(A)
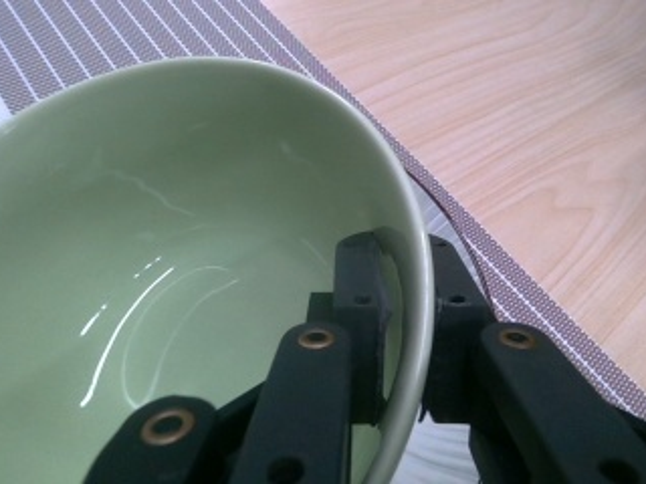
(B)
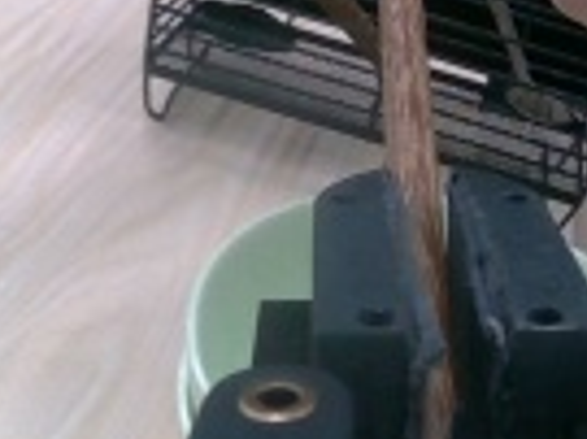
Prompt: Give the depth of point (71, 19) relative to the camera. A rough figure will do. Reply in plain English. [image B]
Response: From the look of it, point (71, 19) is 51 cm from the camera.

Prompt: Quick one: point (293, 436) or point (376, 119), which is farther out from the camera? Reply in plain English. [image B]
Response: In terms of distance to the camera, between point (376, 119) and point (293, 436) the larger belongs to point (376, 119).

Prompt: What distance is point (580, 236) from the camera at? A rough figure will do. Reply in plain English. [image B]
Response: Seen from the camera, point (580, 236) lies at a depth of 44 cm.

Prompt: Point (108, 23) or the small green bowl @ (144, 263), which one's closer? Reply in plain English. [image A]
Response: Of point (108, 23) and the small green bowl @ (144, 263), the one nearer the lens is the small green bowl @ (144, 263).

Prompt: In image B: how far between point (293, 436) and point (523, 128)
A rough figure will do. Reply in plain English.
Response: Between point (293, 436) and point (523, 128), the distance is 44 cm.

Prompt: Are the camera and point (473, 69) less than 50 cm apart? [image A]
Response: yes

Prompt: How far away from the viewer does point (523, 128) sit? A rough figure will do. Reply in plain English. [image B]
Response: Point (523, 128) appears at a camera distance of 48 cm.

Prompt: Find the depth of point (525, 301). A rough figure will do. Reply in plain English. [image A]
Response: The range from the camera to point (525, 301) is 19 cm.

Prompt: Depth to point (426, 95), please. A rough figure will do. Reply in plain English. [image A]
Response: The photo places point (426, 95) at a depth of 26 cm.

